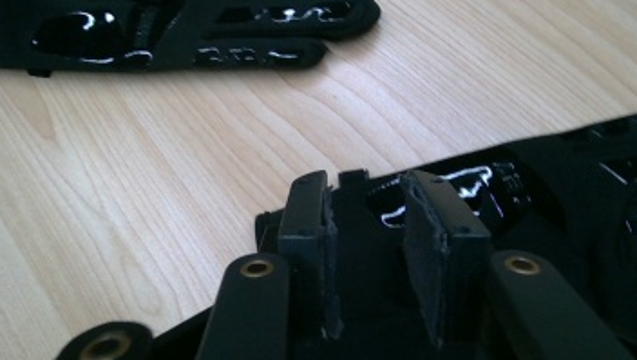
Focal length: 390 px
- Which of point (364, 306) and point (212, 151) is the camera farther from?
- point (212, 151)
- Length of the straight line joining point (123, 82) and point (183, 346)? Measure in inches. Don't use digits.
- seven inches
- How far into the scene is point (348, 6), counting from the camera? Measure in inches. Don't use digits.
- eight inches
